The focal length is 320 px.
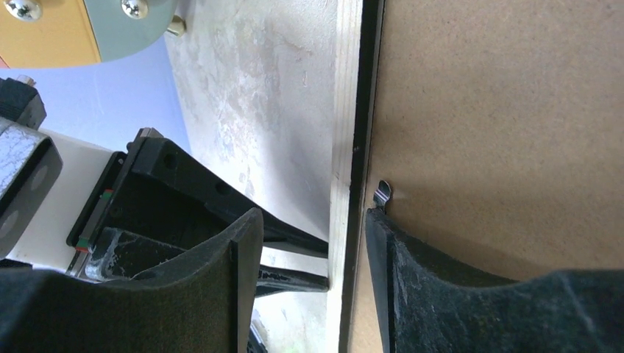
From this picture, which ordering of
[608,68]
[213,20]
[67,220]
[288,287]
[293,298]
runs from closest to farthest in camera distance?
[608,68]
[67,220]
[288,287]
[213,20]
[293,298]

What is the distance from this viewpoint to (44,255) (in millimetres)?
137

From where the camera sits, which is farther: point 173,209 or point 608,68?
point 173,209

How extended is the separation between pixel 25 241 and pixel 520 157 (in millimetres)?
188

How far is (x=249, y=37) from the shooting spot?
23.7 centimetres

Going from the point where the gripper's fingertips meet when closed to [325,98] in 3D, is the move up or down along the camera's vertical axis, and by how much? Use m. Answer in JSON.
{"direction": "up", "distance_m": 0.062}

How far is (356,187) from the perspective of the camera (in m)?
0.151

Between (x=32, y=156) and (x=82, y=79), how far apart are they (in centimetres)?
49.4

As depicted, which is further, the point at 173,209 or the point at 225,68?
the point at 225,68

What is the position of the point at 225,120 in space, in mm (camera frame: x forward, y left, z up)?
(349, 101, 67)

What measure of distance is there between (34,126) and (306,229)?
0.571ft

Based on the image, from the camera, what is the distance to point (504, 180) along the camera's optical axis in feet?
0.308

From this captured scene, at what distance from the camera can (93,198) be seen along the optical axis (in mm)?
148

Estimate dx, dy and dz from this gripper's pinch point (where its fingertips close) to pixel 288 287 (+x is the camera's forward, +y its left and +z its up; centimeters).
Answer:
(4.5, 1.7, -4.9)

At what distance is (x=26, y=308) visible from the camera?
0.032 metres

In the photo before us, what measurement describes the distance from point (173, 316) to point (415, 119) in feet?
0.319

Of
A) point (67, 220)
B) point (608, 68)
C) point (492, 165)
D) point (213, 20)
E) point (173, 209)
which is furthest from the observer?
point (213, 20)

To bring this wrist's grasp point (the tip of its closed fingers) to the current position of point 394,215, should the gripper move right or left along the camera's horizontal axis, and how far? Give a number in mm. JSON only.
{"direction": "right", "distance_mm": 35}

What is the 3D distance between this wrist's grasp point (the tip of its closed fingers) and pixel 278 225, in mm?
46

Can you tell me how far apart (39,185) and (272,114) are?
15.2cm

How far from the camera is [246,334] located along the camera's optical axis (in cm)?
11.1

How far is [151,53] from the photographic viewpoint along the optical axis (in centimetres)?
52.5

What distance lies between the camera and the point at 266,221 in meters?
0.185

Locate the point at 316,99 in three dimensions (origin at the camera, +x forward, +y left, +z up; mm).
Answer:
(185, 1, 48)

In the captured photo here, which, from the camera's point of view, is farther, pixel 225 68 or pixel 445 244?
pixel 225 68

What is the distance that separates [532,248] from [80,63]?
16.78 inches

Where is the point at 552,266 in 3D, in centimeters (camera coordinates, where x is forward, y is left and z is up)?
(8.9, -6.6, -2.4)
